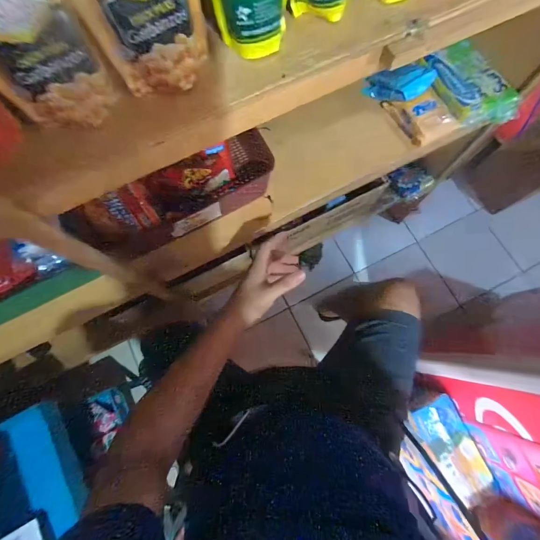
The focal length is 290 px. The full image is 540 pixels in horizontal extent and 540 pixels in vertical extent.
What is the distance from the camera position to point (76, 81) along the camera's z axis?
23.7cm

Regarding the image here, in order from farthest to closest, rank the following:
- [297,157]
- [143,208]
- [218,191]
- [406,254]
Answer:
[406,254] > [297,157] > [218,191] > [143,208]

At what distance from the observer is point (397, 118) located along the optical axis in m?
0.623

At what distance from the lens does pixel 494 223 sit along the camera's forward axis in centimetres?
119.1

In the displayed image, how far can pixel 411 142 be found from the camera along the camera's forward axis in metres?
0.615

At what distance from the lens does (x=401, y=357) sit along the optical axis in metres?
0.599

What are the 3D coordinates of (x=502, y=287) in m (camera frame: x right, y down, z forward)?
(0.979, 0.074, 1.225)

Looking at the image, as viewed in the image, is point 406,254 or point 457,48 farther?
point 406,254

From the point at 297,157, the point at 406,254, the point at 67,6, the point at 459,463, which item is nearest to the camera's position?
the point at 67,6

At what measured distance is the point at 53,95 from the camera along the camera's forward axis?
0.759 ft

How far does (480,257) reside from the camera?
1279 millimetres

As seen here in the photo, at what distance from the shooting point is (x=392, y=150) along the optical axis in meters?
0.622

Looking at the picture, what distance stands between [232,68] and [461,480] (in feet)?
3.071

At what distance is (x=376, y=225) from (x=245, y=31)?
3.403 feet

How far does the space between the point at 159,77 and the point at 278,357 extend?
97.0 cm

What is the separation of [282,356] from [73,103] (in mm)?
981

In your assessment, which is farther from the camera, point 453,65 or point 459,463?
point 459,463

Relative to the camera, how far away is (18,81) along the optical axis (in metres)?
0.222

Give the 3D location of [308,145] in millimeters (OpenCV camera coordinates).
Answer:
(83, -268, 630)

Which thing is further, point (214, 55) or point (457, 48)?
point (457, 48)

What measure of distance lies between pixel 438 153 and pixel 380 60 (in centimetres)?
62.3

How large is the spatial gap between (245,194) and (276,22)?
325 millimetres

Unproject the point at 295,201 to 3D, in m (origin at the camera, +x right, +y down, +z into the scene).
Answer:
(0.053, -0.144, 0.608)
